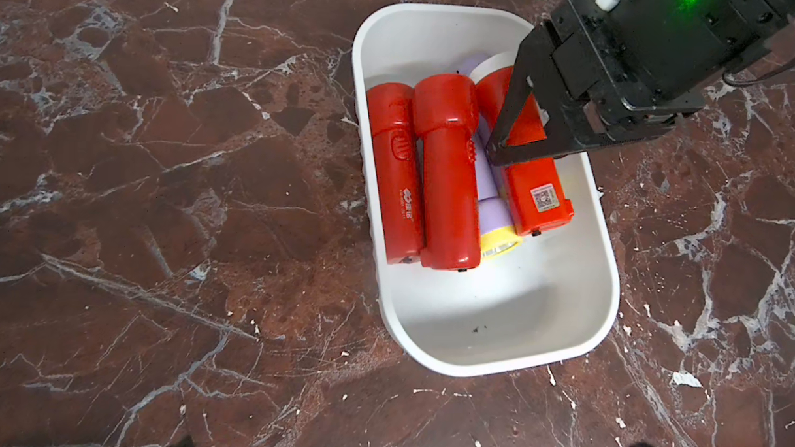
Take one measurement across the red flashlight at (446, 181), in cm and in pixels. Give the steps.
Physical size ≈ 12.2 cm
Edges: (444, 74), (449, 268)
Apparent size = √((449 - 444)² + (268 - 74)²) = 194 px
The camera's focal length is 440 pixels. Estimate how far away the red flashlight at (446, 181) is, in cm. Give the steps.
Depth = focal length × physical size / apparent size = 440 × 12.2 / 194 = 27.7 cm
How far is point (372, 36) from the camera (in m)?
0.32
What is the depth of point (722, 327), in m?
0.39
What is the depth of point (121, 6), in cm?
33.8
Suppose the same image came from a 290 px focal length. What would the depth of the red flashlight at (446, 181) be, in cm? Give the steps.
Depth = focal length × physical size / apparent size = 290 × 12.2 / 194 = 18.2 cm
